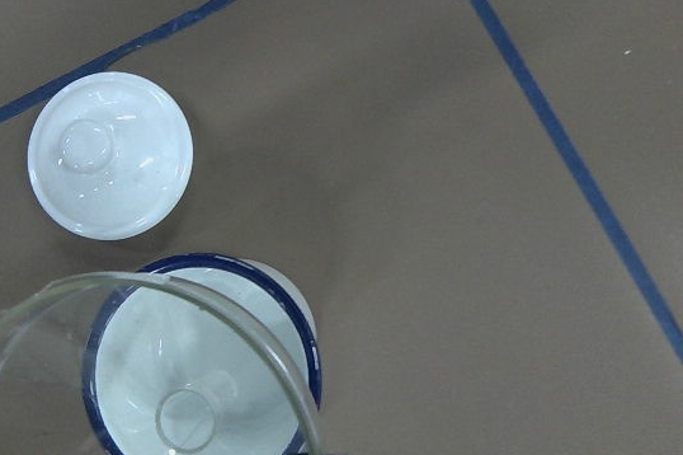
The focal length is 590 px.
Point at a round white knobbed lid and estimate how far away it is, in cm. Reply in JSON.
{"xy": [112, 140], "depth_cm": 34.7}
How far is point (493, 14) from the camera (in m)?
0.370
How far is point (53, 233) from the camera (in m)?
0.384
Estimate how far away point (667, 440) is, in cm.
33.1
